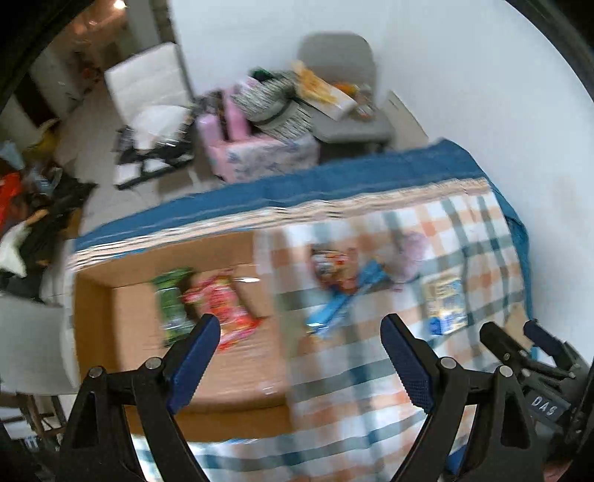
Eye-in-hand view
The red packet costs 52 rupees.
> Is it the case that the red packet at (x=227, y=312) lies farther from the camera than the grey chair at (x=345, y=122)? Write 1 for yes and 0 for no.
0
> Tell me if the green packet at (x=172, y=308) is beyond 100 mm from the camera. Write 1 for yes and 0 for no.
1
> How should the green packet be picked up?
Gently, without crushing it.
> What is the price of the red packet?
52 rupees
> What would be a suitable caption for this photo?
A robot gripper reaches over a checked tablecloth with packets scattered on it and in an open box.
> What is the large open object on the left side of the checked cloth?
It is an open cardboard box.
